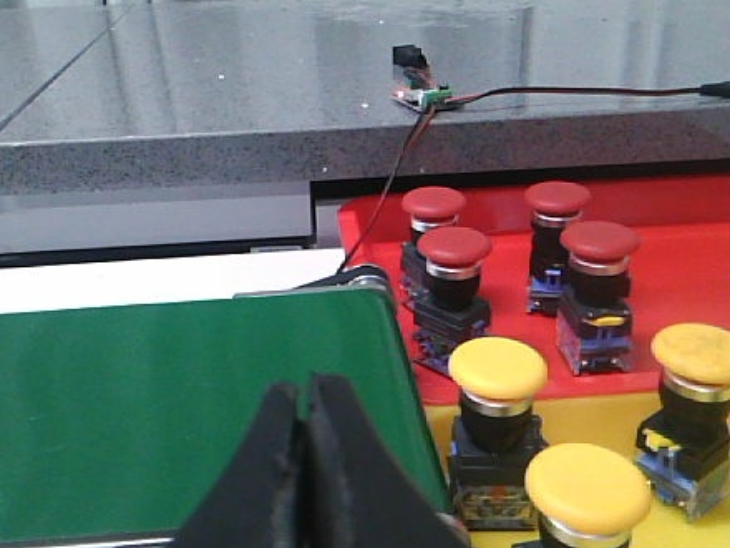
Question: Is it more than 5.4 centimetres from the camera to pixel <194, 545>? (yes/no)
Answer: Yes

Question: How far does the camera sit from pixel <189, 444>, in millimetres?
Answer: The camera is 303 millimetres from pixel <189, 444>.

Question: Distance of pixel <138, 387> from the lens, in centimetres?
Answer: Approximately 33.3 centimetres.

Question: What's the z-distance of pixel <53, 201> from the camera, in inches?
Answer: Roughly 22.2 inches from the viewpoint.

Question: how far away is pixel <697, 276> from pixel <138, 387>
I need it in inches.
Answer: Straight line: 14.9 inches.

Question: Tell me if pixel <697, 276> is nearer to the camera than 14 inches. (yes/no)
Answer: No

